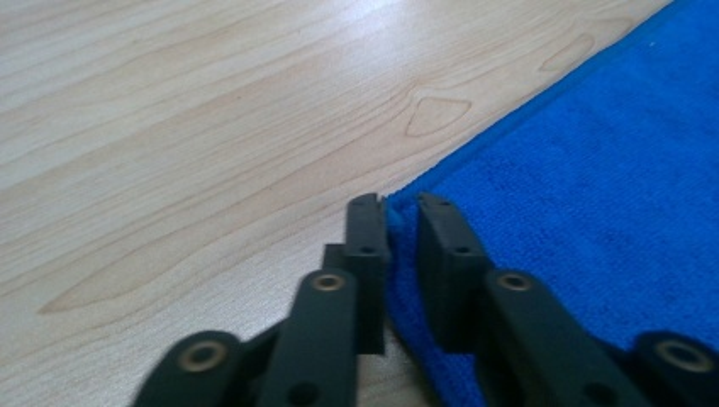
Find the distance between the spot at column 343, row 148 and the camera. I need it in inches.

Roughly 5.3 in.

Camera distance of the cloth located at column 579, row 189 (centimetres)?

I'd say 11.4 cm.

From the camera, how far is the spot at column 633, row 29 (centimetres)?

The camera is 16.9 cm from the spot at column 633, row 29.

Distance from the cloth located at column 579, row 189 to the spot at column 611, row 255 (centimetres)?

Looks like 2.3 cm.

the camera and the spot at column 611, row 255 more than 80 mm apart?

yep

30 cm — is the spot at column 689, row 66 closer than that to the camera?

yep

